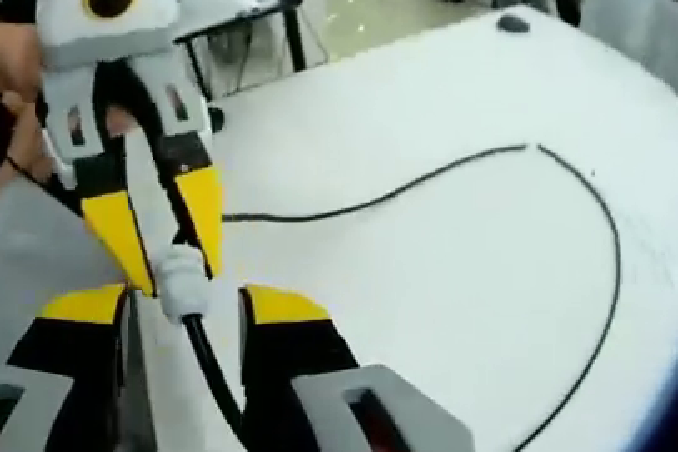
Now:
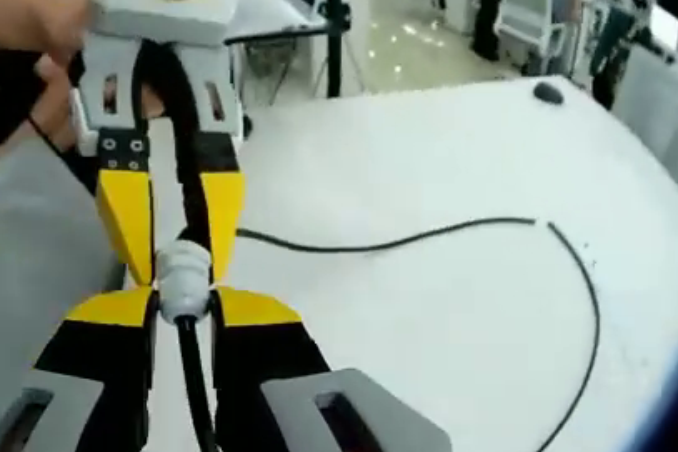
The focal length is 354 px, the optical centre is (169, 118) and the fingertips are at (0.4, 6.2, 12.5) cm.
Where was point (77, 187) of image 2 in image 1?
[69, 216]
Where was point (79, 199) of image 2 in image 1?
[73, 228]
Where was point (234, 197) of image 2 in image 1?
[211, 191]
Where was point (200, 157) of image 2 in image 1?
[170, 162]
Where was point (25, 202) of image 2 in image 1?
[23, 241]
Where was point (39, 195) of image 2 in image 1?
[34, 233]
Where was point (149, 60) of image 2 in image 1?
[106, 81]
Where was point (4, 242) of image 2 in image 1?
[12, 285]
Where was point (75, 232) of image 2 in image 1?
[77, 261]
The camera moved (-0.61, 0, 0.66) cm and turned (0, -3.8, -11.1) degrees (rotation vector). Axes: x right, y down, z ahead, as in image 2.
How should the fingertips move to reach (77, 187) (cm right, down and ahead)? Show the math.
Match in image 1: (69, 216)
Lens distortion: small
With the camera's turn undone = (69, 216) rotated by (0, 3.8, 11.1) degrees = (77, 196)
Parallax in y = 196 − 187 = 9 px, too small to triangulate
Depth ≈ 37.4 cm
Right of the camera ≈ -10.1 cm
Down from the camera ≈ 7.6 cm
From the fingertips = (right, down, depth) − fingertips = (-10.1, 7.6, 37.4) − (0.4, 6.2, 12.5) = (-10.5, 1.4, 24.9) cm
Between the fingers? no
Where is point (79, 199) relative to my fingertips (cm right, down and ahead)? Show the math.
Match in image 1: (73, 228)
Lens distortion: small
With the camera's turn undone = (73, 228) rotated by (0, 3.8, 11.1) degrees = (79, 208)
Parallax in y = 208 − 199 = 9 px, too small to triangulate
Depth ≈ 37.0 cm
Right of the camera ≈ -9.8 cm
Down from the camera ≈ 8.8 cm
From the fingertips = (right, down, depth) − fingertips = (-9.8, 8.8, 37.0) − (0.4, 6.2, 12.5) = (-10.2, 2.6, 24.5) cm
Between the fingers? no
